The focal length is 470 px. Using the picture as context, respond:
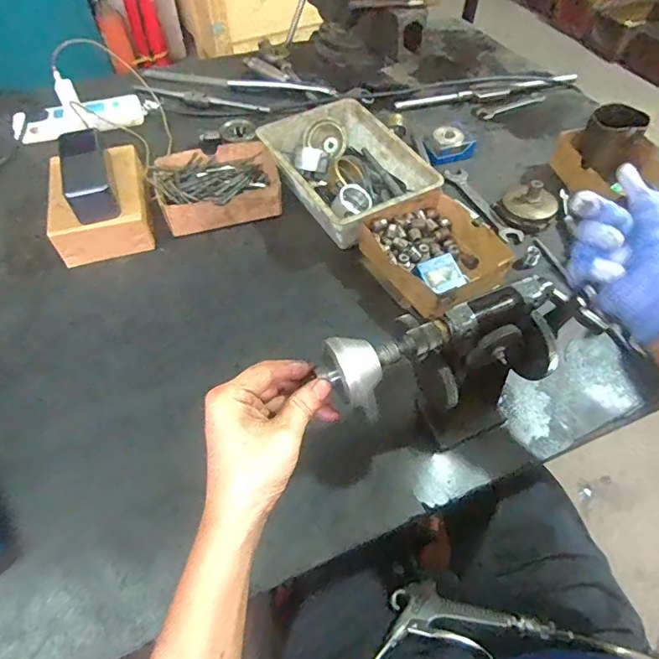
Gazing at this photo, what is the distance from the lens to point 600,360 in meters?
0.550

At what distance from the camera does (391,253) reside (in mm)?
607

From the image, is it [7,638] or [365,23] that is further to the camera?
[365,23]

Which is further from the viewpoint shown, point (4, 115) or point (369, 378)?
point (4, 115)

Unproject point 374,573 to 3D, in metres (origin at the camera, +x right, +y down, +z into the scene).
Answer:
(0.054, 0.295, 0.564)

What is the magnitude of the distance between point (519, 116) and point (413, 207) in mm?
380

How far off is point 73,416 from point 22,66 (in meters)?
1.939

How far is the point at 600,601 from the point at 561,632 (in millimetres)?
65

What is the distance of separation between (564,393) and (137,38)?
221.8cm

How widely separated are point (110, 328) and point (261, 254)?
0.218m

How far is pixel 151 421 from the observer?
510 millimetres

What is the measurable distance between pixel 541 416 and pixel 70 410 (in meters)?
0.504

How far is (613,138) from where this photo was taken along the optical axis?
673 mm

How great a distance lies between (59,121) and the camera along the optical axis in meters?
0.794

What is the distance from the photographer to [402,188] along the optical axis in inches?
27.13

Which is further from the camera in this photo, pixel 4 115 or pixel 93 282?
pixel 4 115

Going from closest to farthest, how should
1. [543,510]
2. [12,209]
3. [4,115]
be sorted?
1. [543,510]
2. [12,209]
3. [4,115]

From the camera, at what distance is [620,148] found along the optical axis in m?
0.676

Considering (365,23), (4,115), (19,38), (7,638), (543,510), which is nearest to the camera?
(7,638)

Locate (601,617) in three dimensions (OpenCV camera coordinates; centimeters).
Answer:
(28.2, 29.9, 48.6)

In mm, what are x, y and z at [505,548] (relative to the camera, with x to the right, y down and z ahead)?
(205, 256, 547)

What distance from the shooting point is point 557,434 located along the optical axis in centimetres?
49.5

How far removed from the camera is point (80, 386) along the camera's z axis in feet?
1.701
